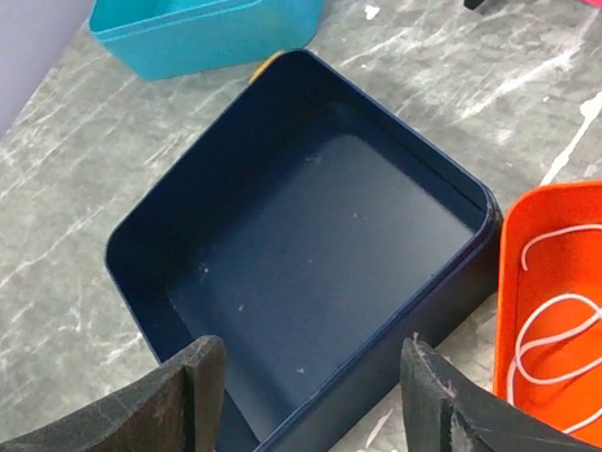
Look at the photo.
Prompt: How far does the hand have to reach forward to get level with the dark blue tray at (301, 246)? Use a full sentence.
Response: Counting only the direction the gripper points, the dark blue tray is ahead of the jaw tips by 16.9 centimeters.

Prompt: Is the dark blue tray sitting left or right of the fingertips? Use a full sentence.
Response: To grasp the dark blue tray, the jaws have to slide left.

